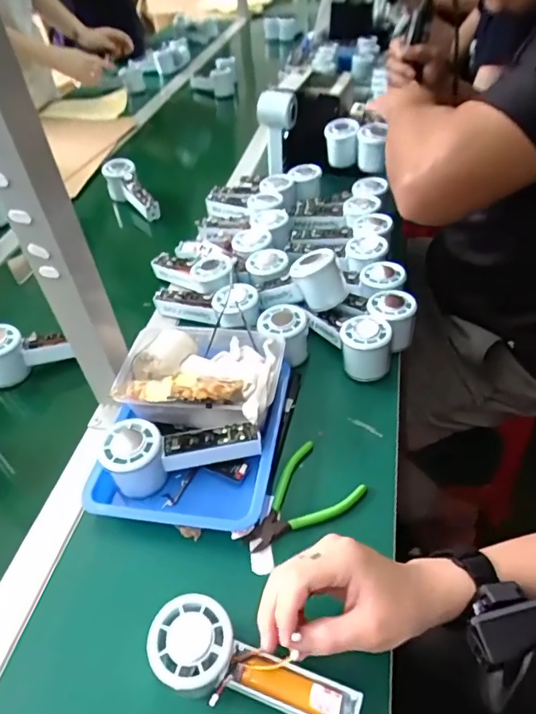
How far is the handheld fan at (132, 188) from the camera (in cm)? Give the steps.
Edges: (109, 159), (149, 222)
Actual span ≈ 13.6 cm
Span in pixels = sqrt((149 - 109)^2 + (222 - 159)^2) = 75 px
Focal length ≈ 480 px
Depth = focal length * actual span / span in pixels = 480 * 13.6 / 75 = 87.0 cm
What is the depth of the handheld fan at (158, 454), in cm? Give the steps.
Edges: (112, 479), (252, 425)
Actual span ≈ 14.8 cm
Span in pixels = sqrt((252 - 112)^2 + (479 - 425)^2) = 150 px
Depth = focal length * actual span / span in pixels = 480 * 14.8 / 150 = 47.4 cm
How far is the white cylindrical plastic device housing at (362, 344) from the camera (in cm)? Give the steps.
Edges: (365, 314), (365, 383)
Actual span ≈ 8.0 cm
Span in pixels = 383 - 314 = 69 px
Depth = focal length * actual span / span in pixels = 480 * 8.0 / 69 = 55.7 cm
